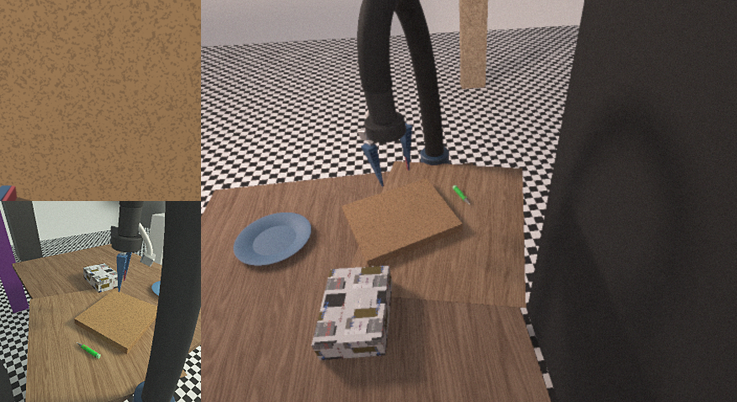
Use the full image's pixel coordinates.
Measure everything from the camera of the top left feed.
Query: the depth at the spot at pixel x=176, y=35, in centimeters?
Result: 19.4 centimeters or so.
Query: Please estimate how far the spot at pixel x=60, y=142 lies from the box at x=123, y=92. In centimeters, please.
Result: About 5.7 centimeters, straight-line.
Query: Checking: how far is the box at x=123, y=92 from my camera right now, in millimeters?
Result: 209 millimeters.
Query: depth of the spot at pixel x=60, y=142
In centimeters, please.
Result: I'd estimate 22.5 centimeters.
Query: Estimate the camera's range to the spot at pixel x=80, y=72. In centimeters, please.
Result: It's about 20.7 centimeters away.
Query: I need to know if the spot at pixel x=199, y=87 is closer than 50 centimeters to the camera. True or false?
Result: True
